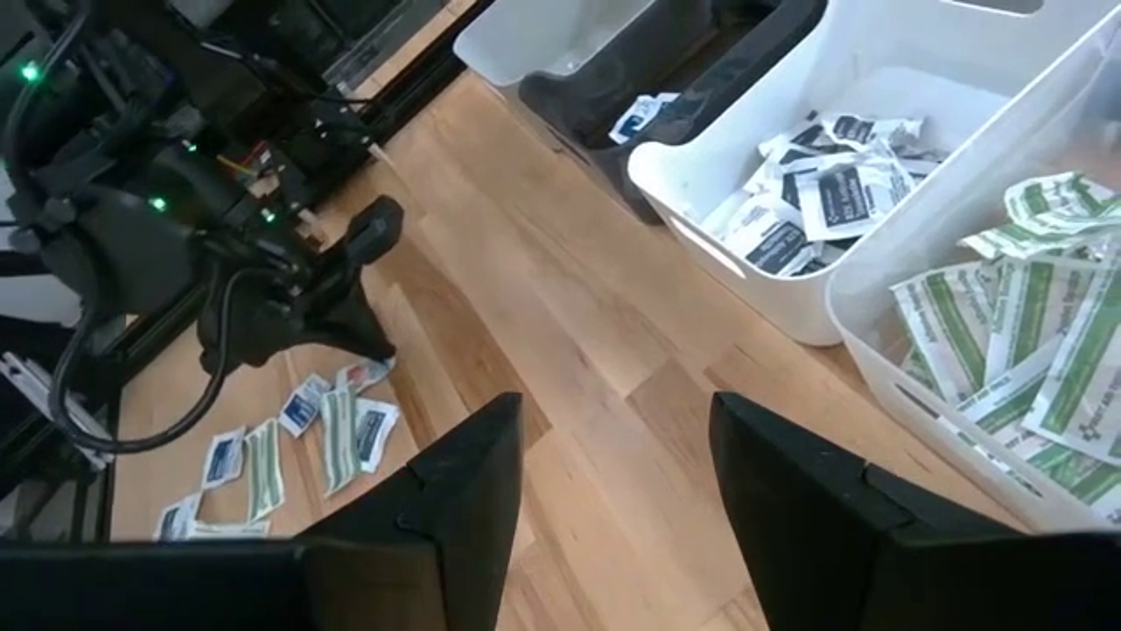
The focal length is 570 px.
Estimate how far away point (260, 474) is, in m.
0.46
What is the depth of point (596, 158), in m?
0.34
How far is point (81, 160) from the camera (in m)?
0.29
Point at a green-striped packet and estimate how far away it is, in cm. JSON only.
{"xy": [943, 305], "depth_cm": 23.7}
